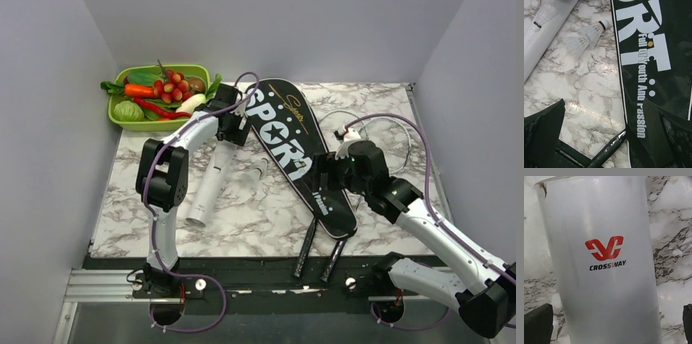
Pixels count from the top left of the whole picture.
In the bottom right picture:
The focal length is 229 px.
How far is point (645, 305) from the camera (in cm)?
14.0
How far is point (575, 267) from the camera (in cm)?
12.5
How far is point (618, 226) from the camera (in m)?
0.12
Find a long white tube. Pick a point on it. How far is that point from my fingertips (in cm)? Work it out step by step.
Where the fingertips would meet: pixel (617, 308), depth ≈ 14.9 cm
Long white tube: pixel (602, 282), depth ≈ 12.6 cm
Forward = object depth − fingertip depth = 12.6 − 14.9 = -2.3 cm
Right of the fingertips ≈ -0.7 cm
Down from the fingertips ≈ -1.7 cm
Straight-line distance = √(forward² + right² + down²) = √((-2.3)² + (-0.7)² + (-1.7)²) = 2.9 cm
